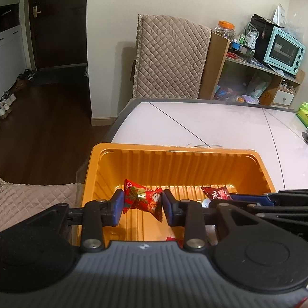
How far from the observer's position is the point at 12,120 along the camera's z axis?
1386 mm

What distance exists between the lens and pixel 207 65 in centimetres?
96.3

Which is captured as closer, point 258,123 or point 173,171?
point 173,171

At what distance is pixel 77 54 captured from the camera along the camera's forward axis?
2.16 metres

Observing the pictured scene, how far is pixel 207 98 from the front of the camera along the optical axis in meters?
1.04

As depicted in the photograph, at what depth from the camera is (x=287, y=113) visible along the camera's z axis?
594 mm

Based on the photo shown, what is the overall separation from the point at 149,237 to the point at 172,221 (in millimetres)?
149

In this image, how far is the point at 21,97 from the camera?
1.67 meters

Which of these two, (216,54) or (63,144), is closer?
(216,54)

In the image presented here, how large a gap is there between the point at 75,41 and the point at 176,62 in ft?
6.48

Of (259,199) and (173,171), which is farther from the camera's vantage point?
(173,171)

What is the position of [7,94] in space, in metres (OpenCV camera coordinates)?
(-1.770, -0.725, 1.509)

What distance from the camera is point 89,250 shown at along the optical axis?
0.06m

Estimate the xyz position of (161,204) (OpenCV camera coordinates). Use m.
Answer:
(0.006, 0.042, 0.143)

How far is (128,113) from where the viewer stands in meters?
0.41

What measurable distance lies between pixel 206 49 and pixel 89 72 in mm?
829

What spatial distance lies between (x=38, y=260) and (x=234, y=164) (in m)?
0.29

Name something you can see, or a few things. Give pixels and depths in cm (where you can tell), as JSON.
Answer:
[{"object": "orange ribbed plastic tray", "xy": [172, 161], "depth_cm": 26.3}, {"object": "white table", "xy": [220, 128], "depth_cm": 42.4}, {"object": "red patterned candy packet", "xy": [143, 199], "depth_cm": 14.6}, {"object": "blue oven", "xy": [285, 52]}]
